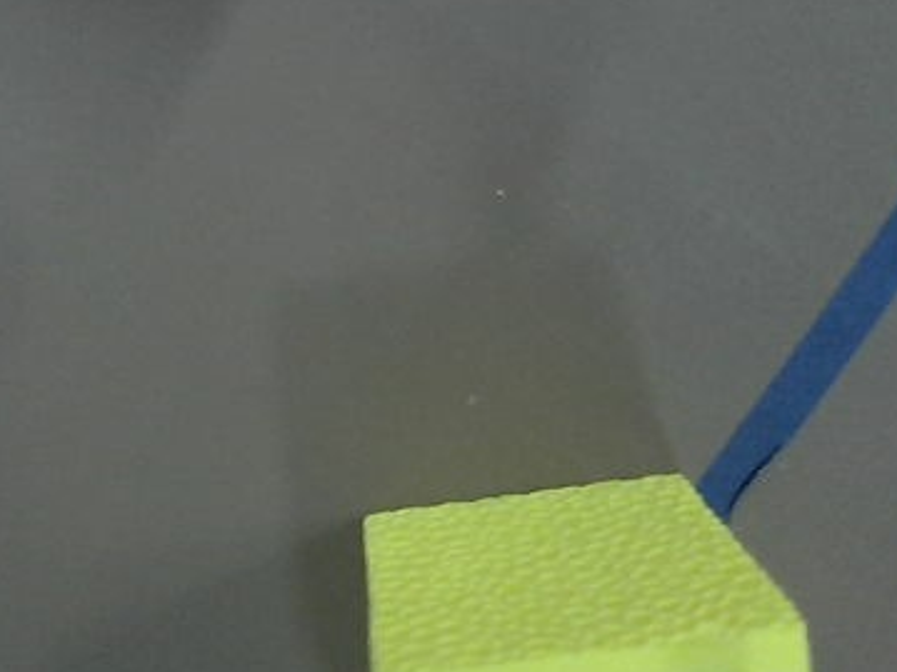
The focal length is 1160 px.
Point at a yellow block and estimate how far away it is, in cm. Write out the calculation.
Position in the image: (588, 660)
Edge pixels: (374, 668), (806, 646)
Apparent size = sqrt((806 - 374)^2 + (668 - 646)^2) = 433 px
Actual size ≈ 5.9 cm
Distance = focal length * actual size / apparent size = 1160 * 5.9 / 433 = 15.8 cm
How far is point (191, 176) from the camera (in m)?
0.208
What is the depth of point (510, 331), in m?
0.214
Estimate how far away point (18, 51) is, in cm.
20.4
